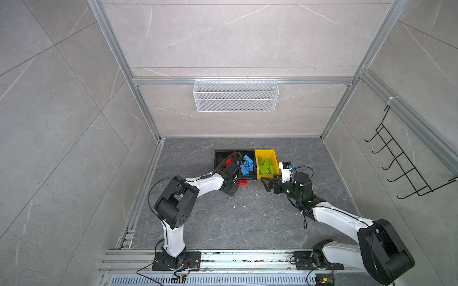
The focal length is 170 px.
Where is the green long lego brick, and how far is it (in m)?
(267, 161), 1.055 m
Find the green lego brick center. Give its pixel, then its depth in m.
(264, 169), 1.034 m
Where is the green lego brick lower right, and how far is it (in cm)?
(272, 169), 101.9 cm
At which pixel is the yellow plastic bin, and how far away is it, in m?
(271, 154), 1.073 m
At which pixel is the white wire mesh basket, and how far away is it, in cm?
(209, 97), 90.3 cm
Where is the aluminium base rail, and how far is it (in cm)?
(118, 268), 73.5 cm
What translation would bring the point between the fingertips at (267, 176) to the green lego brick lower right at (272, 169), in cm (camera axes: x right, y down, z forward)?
6.0, -1.8, 16.0
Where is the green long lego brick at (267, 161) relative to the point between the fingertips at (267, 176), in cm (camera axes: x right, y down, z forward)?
3.9, -6.1, 19.6
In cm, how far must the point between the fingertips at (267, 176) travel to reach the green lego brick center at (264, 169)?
17.7
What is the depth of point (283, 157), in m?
1.120
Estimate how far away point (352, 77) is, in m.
0.933
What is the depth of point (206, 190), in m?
0.616
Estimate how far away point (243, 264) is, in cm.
74.3
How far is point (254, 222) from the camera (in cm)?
85.8
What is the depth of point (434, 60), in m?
0.592
